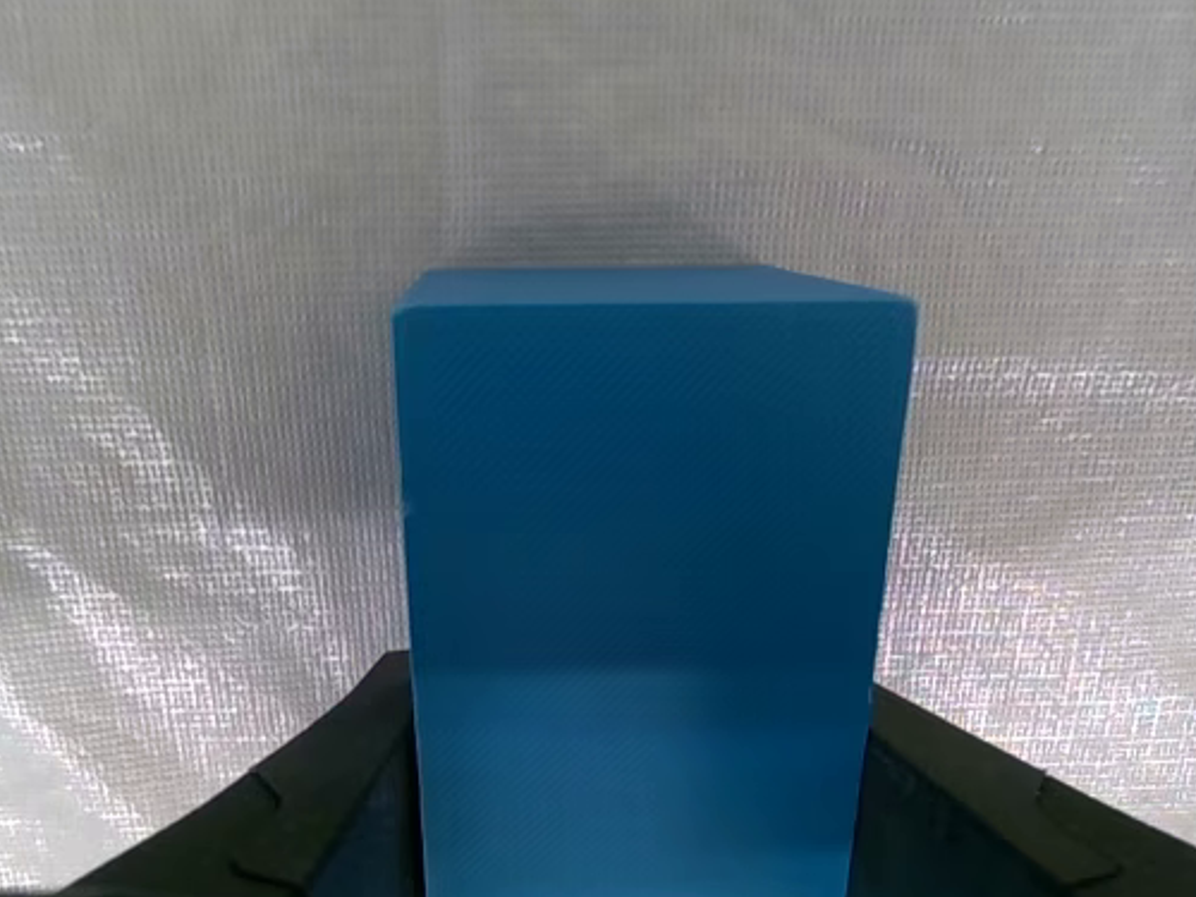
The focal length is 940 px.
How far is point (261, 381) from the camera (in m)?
0.113
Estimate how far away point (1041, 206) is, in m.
0.110
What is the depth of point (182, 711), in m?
0.128
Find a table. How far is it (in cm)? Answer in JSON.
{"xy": [27, 319], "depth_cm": 10.9}
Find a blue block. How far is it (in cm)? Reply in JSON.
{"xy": [647, 678], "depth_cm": 7.8}
